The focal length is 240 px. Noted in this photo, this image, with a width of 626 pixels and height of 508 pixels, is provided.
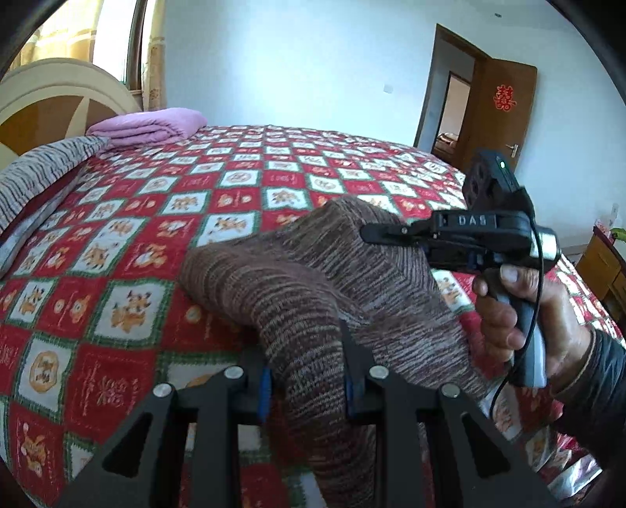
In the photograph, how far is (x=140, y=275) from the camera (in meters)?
0.229

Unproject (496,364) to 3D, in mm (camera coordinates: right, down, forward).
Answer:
(167, 96, 152)

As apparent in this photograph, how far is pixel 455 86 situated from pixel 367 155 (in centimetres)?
440.8

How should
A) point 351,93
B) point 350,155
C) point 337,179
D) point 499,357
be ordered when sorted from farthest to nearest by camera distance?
point 351,93, point 350,155, point 337,179, point 499,357

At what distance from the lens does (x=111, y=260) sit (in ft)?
0.771

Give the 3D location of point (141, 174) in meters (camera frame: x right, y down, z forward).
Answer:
(-0.440, -0.213, 0.480)

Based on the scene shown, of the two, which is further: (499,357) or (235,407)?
(499,357)

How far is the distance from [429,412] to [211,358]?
0.171m

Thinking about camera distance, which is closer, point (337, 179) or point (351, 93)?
point (337, 179)

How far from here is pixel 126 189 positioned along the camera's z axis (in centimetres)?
41.0

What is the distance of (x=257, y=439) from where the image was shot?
129 mm

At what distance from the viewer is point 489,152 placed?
0.157 metres

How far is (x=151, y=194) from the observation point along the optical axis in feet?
1.320

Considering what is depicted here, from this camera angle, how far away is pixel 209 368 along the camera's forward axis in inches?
6.52

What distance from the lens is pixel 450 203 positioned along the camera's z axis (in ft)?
1.882

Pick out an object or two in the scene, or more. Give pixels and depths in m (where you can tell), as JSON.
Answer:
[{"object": "folded purple blanket", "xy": [152, 121], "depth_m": 0.702}, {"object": "wooden cabinet", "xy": [603, 266]}, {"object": "grey striped pillow", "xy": [39, 172]}, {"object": "brown striped knit garment", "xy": [313, 281]}, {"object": "open brown door", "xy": [501, 113]}]

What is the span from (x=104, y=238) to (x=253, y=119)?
1919mm

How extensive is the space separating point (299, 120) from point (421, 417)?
2.245 metres
